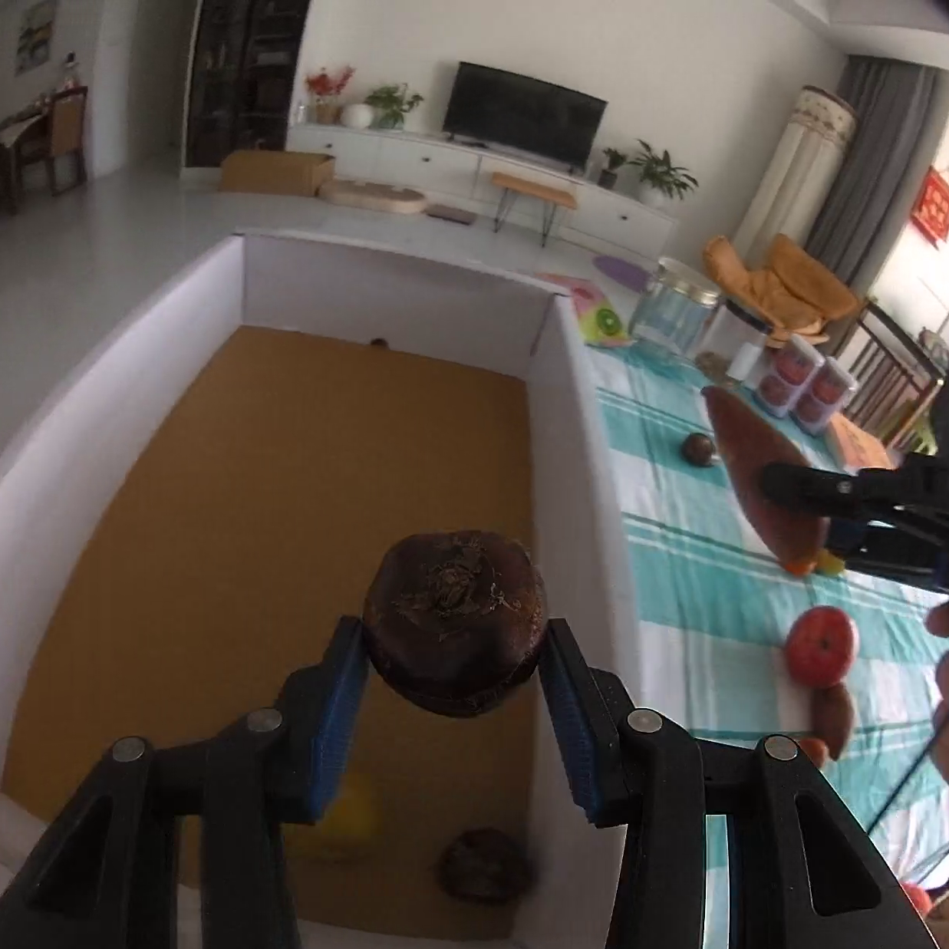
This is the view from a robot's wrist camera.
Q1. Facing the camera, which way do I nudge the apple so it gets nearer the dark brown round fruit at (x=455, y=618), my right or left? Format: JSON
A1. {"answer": "right"}

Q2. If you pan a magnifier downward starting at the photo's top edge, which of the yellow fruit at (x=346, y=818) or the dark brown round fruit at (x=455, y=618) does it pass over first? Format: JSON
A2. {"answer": "the dark brown round fruit"}

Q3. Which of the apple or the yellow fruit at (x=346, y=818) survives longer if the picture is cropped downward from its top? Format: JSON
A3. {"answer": "the yellow fruit"}

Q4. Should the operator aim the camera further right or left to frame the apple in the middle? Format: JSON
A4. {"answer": "right"}

